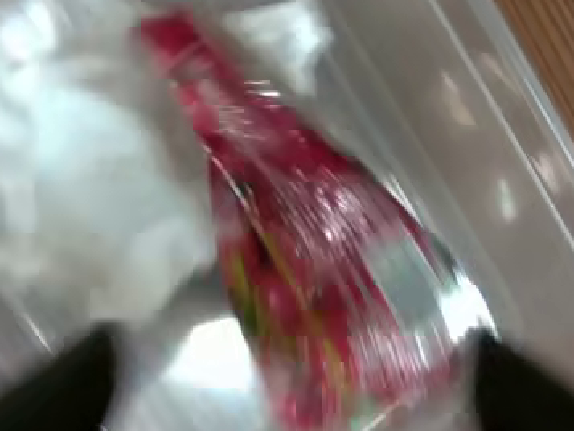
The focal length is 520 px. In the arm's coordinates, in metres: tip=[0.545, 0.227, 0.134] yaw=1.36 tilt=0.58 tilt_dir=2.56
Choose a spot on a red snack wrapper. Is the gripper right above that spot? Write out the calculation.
Red snack wrapper: at (296, 259)
Going straight down, the gripper lands at: (232, 279)
Offset right in the image: about 0.019 m
Offset up in the image: about 0.009 m
Image right, in the arm's axes = (cos(yaw), sin(yaw)) = (cos(1.36), sin(1.36)) = (0.209, 0.978)
Image up, in the arm's axes = (-sin(yaw), cos(yaw)) = (-0.978, 0.209)
Move = offset right * image right + offset up * image up = 0.019 * (0.209, 0.978) + 0.009 * (-0.978, 0.209) = (-0.005, 0.020) m
New position = tip + move = (0.545, 0.227) + (-0.005, 0.020) = (0.540, 0.247) m
Length of the move = sqrt((-0.005)^2 + 0.020^2) = 0.021 m
Lined up (within 0.02 m)? 0.021 >= 0.02, so no
